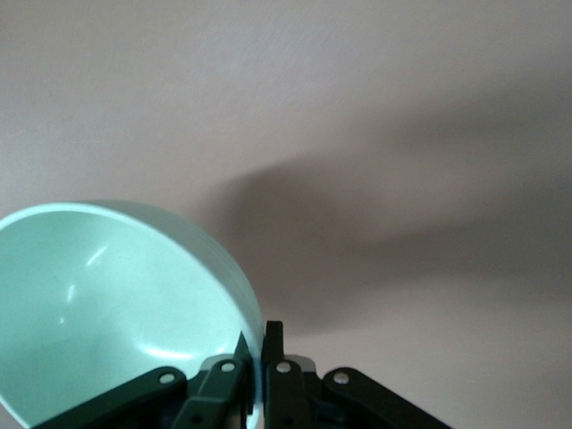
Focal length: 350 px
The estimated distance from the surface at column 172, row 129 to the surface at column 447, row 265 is 21.2 cm.
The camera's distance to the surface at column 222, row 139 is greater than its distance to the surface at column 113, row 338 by 5.3 cm.
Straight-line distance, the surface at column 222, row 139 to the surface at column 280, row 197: 5.6 cm.
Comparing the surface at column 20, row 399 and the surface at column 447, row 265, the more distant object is the surface at column 447, row 265.
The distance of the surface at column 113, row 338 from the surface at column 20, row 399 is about 4.4 cm.
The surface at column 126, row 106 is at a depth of 25.0 cm.
